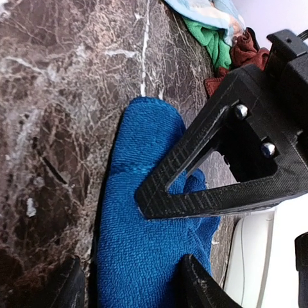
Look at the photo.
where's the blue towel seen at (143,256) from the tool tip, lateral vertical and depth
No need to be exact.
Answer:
1 centimeter to the right, 1 centimeter up, 0 centimeters back
